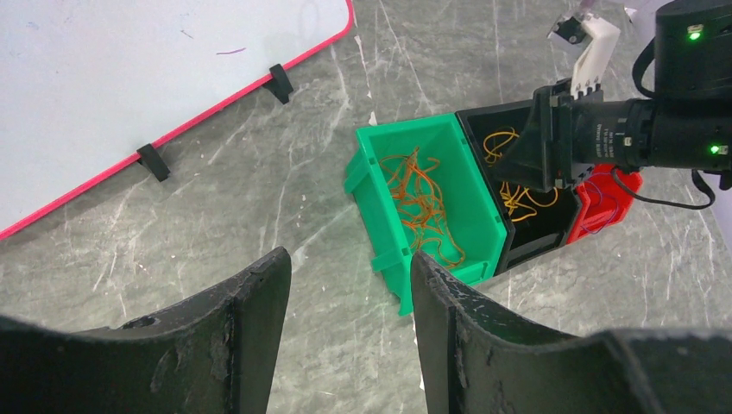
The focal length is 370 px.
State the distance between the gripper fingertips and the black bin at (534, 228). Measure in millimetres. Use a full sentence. The straight-line distance between the gripper tips and the black bin at (534, 228) is 395mm.
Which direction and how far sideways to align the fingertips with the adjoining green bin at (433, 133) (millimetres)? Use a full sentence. To be in line with the adjoining green bin at (433, 133), the fingertips should slide 77mm right.
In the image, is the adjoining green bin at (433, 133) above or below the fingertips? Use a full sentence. In the image, the adjoining green bin at (433, 133) is above the fingertips.
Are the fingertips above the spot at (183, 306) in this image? Yes.
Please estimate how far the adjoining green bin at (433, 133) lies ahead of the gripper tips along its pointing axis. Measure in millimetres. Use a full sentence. Looking down the gripper's axis, the fingertips are behind the adjoining green bin at (433, 133) by 235mm.
